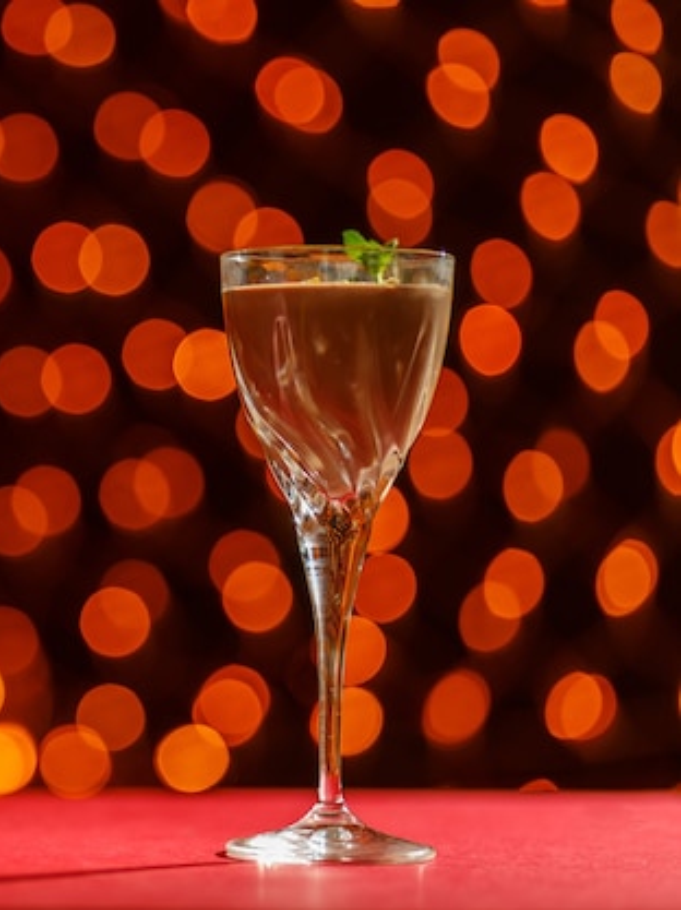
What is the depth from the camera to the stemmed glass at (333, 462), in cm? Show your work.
Opposite edges: (337, 247), (337, 863)
True size across the view: about 17.2 cm
Apparent size = 863 - 247 = 616 px
Focal length: about 3850 px
Distance = focal length * true size / apparent size = 3850 * 17.2 / 616 = 107.5 cm
